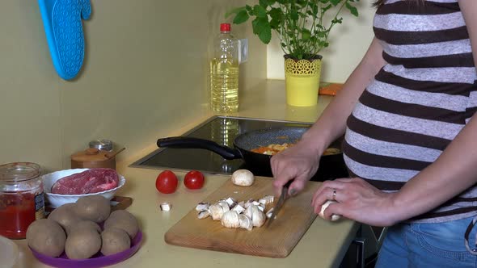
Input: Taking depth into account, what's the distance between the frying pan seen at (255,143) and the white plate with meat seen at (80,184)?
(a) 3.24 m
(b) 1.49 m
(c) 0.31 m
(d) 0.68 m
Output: d
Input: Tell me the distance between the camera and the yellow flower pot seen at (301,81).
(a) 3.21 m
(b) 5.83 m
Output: a
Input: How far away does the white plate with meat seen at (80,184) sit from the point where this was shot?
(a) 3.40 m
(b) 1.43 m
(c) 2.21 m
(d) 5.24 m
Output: c
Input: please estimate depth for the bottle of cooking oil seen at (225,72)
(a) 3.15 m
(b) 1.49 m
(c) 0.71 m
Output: a
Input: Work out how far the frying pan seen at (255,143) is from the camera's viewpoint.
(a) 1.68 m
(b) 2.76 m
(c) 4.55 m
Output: b
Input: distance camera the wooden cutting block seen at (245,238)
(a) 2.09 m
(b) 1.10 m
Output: a
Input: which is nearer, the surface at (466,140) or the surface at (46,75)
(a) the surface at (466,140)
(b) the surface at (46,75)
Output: a
